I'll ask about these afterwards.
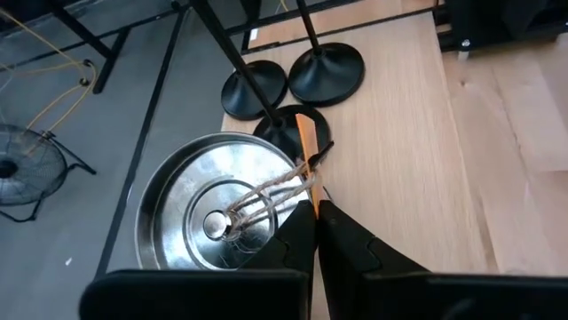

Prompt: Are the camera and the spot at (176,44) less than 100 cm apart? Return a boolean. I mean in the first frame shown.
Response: False

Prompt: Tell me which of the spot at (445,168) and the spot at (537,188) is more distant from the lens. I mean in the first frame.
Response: The spot at (537,188), it's more distant.

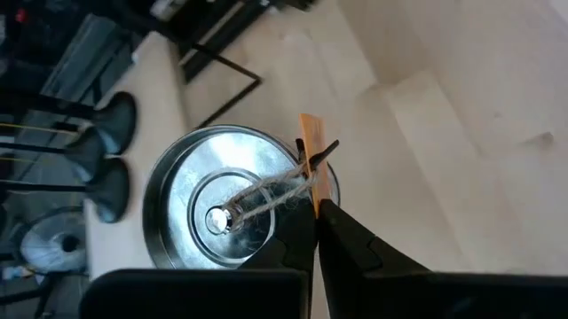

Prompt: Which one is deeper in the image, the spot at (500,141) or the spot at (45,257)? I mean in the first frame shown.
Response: The spot at (45,257) sits farther back.

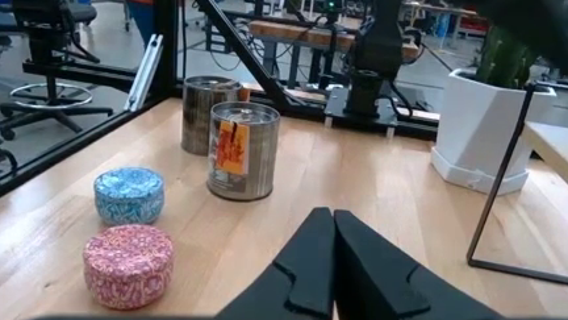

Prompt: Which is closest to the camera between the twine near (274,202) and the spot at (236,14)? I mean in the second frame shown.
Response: Closer: the twine near (274,202)

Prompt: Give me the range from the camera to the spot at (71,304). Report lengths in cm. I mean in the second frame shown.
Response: It's roughly 251 cm from the lens.

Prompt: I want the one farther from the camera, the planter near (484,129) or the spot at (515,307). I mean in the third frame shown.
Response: The planter near (484,129).

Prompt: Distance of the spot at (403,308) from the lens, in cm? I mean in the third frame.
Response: It's about 6 cm away.

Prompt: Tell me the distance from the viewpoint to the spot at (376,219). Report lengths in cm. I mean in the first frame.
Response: The camera is 19 cm from the spot at (376,219).

